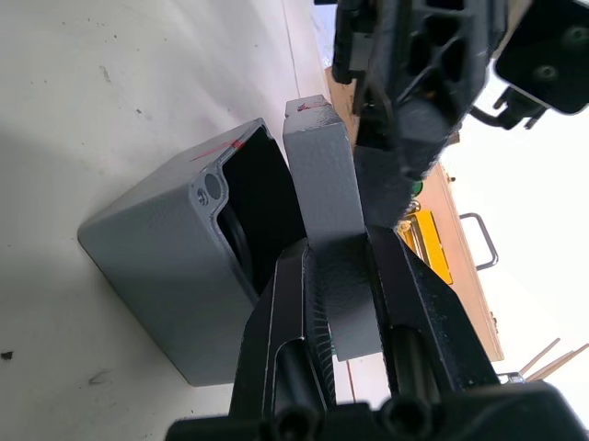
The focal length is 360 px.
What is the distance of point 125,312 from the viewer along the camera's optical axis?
11.0 cm

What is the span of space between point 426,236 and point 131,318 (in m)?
0.442

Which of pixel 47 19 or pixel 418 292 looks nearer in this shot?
pixel 418 292

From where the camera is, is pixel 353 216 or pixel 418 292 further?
pixel 353 216

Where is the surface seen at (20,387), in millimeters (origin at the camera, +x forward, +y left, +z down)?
(80, 61, 38)

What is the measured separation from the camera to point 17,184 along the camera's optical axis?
0.089 meters

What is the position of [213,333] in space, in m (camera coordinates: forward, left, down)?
(0.112, 0.025, 0.036)

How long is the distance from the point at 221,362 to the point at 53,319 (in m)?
0.051

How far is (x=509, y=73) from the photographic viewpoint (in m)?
0.150

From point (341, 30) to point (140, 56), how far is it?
8.4cm

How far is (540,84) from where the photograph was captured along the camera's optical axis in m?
0.146

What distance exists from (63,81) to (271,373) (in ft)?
0.357

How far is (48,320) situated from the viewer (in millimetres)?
88

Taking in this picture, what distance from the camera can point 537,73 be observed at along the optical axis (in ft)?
0.473

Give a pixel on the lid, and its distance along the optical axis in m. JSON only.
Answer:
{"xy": [324, 197], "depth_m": 0.090}

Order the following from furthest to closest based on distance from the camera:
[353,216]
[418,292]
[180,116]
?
[180,116]
[353,216]
[418,292]

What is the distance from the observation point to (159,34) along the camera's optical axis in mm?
167

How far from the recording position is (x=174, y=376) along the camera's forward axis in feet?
0.402

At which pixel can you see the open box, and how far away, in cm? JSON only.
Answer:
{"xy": [176, 267], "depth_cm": 10.1}
